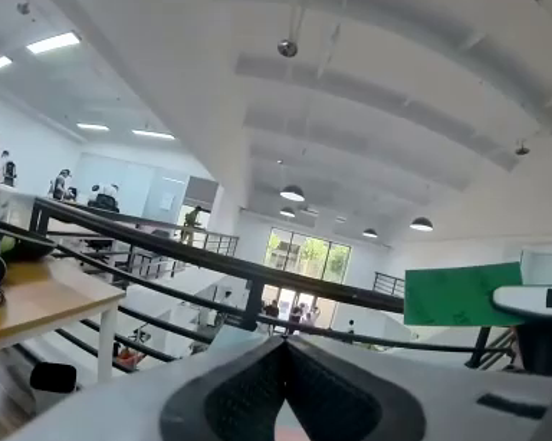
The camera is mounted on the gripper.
pixel column 258, row 61 camera depth = 3.11 metres
pixel column 385, row 107 z-depth = 3.20 metres
pixel column 314, row 247 depth from viewpoint = 6.99 metres
pixel column 89, row 323 distance to camera = 0.94 metres
depth at pixel column 268, row 117 = 4.53 metres
real distance pixel column 268, row 117 to pixel column 319, row 141 = 1.26 metres
pixel column 312, row 240 range from camera = 7.07 metres
pixel column 314, row 247 to pixel column 258, row 61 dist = 5.45 metres
